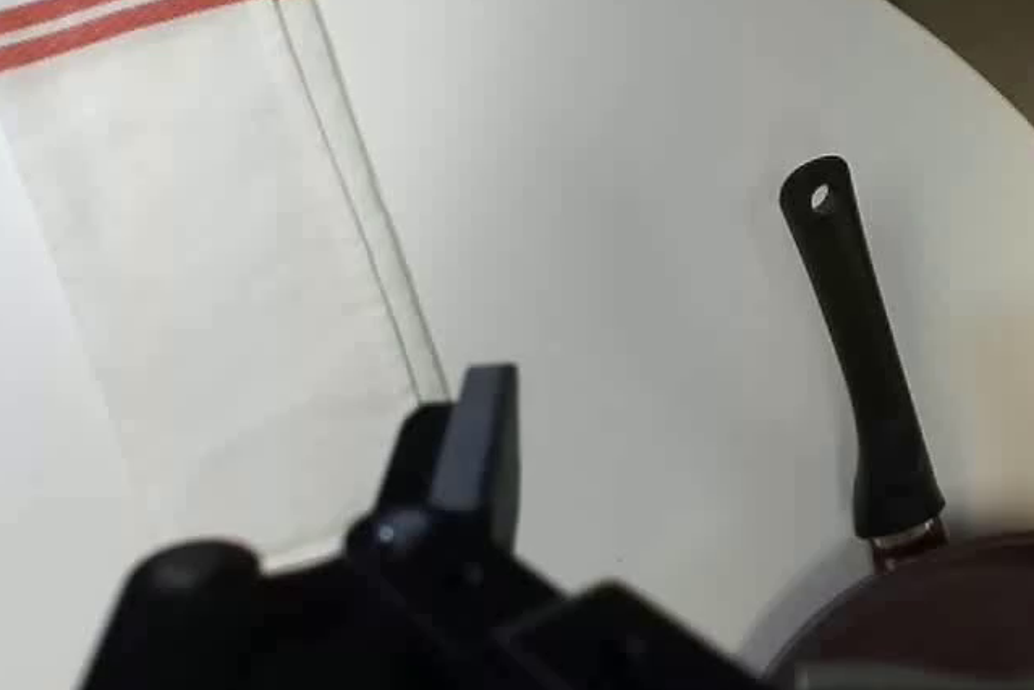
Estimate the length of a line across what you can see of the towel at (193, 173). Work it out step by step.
Actual size ≈ 13.9 cm
Edges: (41, 230), (351, 115)
Size in pixels = √((351 - 41)² + (230 - 115)²) = 331 px
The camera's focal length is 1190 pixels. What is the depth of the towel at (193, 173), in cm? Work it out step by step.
Distance = focal length × actual size / size in pixels = 1190 × 13.9 / 331 = 50.0 cm
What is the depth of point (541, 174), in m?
0.540
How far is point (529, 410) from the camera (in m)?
0.547
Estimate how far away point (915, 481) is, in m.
0.523
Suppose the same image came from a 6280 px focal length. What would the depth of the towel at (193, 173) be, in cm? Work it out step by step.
Distance = focal length × actual size / size in pixels = 6280 × 13.9 / 331 = 263.7 cm
